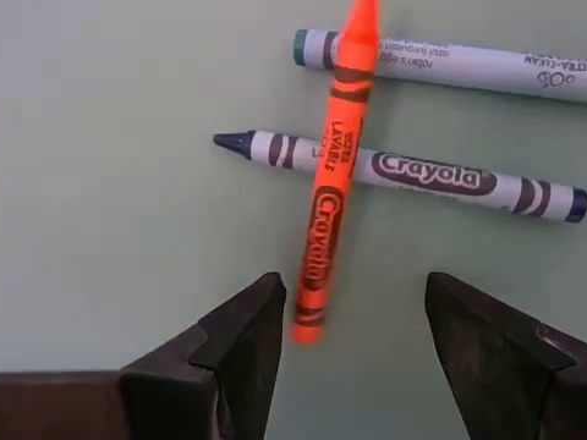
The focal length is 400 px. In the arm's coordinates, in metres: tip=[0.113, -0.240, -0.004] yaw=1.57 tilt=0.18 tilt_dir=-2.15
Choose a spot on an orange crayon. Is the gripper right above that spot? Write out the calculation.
Orange crayon: pixel (357, 50)
Where the gripper would land: (357, 280)
Error right in the picture ≈ 0.000 m
Error up in the picture ≈ 0.061 m
Picture right, in the arm's axes = (cos(yaw), sin(yaw)) = (cos(1.57), sin(1.57)) = (0.001, 1.000)
Picture up, in the arm's axes = (-sin(yaw), cos(yaw)) = (-1.000, 0.001)
Move = error right · picture right + error up · picture up = 0.000 · (0.001, 1.000) + 0.061 · (-1.000, 0.001) = (-0.061, 0.000) m
New position = tip + move = (0.113, -0.240) + (-0.061, 0.000) = (0.052, -0.240) m
Distance to move = √((-0.061)² + 0.000²) = 0.061 m
Lined up (within 0.02 m)? 0.061 ≥ 0.02, so no
